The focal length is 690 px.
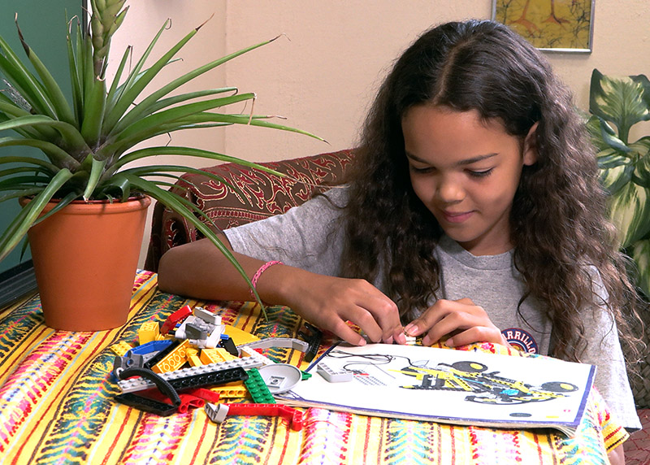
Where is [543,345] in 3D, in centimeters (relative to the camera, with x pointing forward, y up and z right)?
(121, -20, 39)

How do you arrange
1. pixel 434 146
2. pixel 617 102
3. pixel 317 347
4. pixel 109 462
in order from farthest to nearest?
pixel 617 102, pixel 434 146, pixel 317 347, pixel 109 462

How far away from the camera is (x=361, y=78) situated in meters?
2.72

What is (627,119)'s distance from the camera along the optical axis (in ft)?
8.23

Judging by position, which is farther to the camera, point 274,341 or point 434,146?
point 434,146

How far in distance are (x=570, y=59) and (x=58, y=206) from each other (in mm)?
2331

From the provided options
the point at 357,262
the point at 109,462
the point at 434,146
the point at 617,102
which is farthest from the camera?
the point at 617,102

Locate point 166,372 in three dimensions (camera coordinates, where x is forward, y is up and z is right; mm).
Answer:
(691, -141, -160)

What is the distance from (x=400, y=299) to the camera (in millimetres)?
1232

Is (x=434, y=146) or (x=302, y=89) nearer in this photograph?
(x=434, y=146)

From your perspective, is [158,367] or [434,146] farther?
[434,146]

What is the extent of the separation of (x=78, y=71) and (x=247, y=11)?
1.97 m

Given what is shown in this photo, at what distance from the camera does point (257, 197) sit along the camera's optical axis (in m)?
1.61

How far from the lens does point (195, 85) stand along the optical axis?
2.37 meters

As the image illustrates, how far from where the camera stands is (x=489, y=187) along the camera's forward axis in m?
1.10

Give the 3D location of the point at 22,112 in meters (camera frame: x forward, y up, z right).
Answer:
(0.78, 0.14, -0.35)

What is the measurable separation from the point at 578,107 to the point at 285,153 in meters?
1.16

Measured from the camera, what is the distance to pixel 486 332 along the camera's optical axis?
87 cm

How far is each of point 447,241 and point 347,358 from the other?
583 millimetres

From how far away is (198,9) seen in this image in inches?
91.7

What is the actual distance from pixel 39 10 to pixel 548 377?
1051 mm

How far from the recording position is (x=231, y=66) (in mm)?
2771

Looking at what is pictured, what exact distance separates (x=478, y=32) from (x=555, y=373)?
2.17ft
